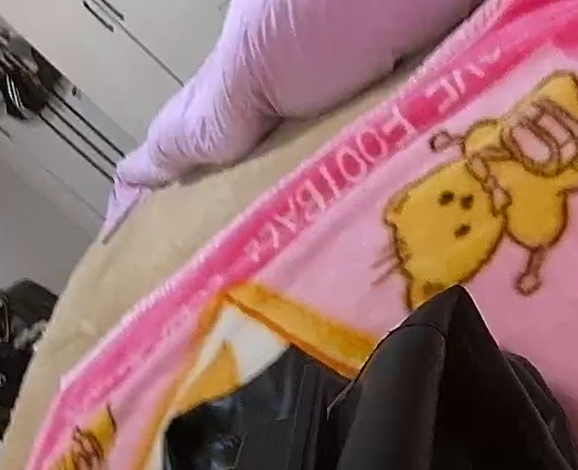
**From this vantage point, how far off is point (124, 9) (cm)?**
239.2 centimetres

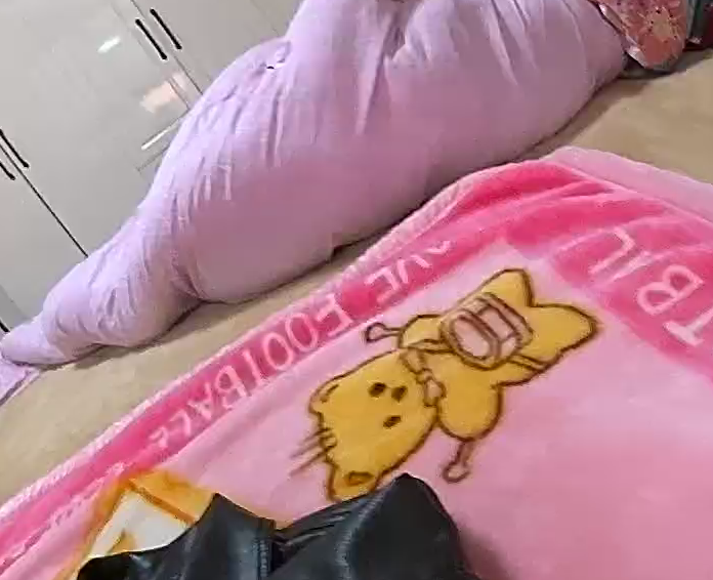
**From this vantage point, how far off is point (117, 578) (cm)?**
40.4 centimetres

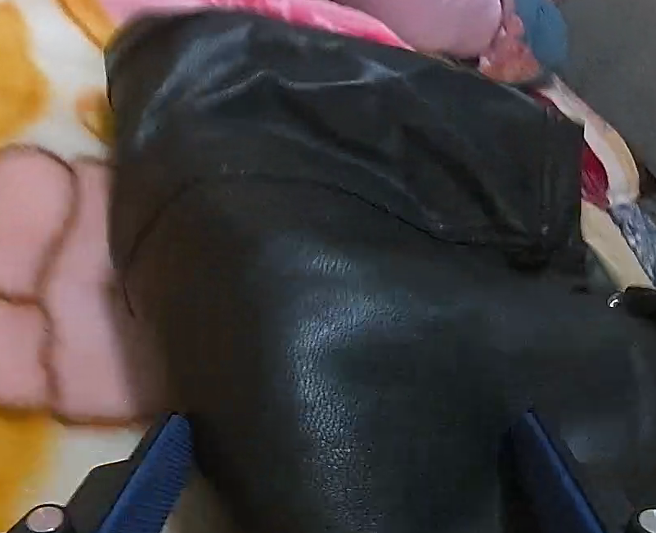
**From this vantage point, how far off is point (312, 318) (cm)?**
13.2 centimetres

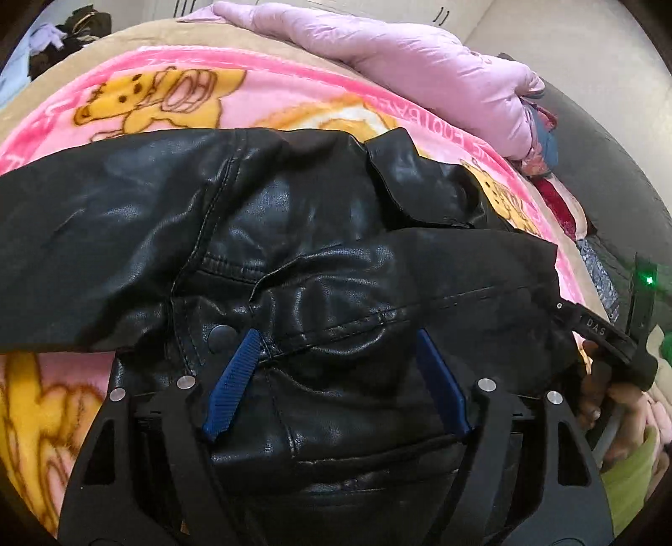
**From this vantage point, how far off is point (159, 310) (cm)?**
9.4 centimetres

